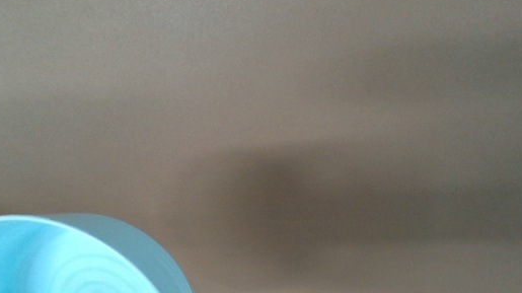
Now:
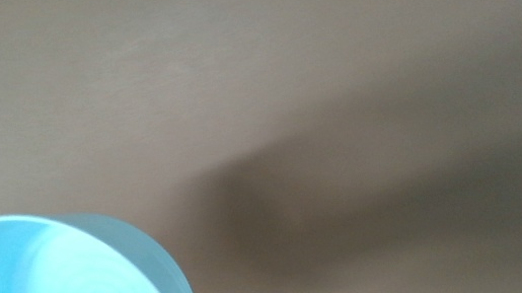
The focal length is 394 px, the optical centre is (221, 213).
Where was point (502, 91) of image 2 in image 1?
[239, 169]
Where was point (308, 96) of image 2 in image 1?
[98, 128]
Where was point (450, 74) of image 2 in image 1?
[204, 145]
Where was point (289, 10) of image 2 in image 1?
[87, 54]
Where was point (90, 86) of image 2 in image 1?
out of view
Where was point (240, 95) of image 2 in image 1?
[46, 111]
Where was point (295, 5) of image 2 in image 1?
[91, 51]
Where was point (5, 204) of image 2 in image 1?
out of view
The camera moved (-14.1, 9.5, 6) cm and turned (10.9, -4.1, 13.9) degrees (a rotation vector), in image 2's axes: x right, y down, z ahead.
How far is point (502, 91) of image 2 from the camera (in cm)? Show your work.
Same point in image 1: (239, 169)
Lens distortion: small
Corrected for the turn = (239, 169) rotated by (-10.9, 4.1, -13.9) degrees = (265, 237)
Disparity in x = 265 − 502 = -237 px
Pixels from centre = 265 − 221 = 44 px
Depth = (focal length × move right − pixels from centre × move ahead) ÷ disparity = (394 × (-14.1) − 44 × 6) ÷ (-237) = (-5555.4 − 264) ÷ (-237) = -5819.4 ÷ (-237) = 24.6 cm
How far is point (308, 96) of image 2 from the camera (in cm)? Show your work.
Same point in image 1: (98, 128)
Lens distortion: small
Corrected for the turn = (98, 128) rotated by (-10.9, 4.1, -13.9) degrees = (123, 232)
Disparity in x = 123 − 308 = -185 px
Pixels from centre = 123 − 221 = -98 px
Depth = (focal length × move right − pixels from centre × move ahead) ÷ disparity = (394 × (-14.1) − (-98) × 6) ÷ (-185) = (-5555.4 − (-588)) ÷ (-185) = -4967.4 ÷ (-185) = 26.9 cm
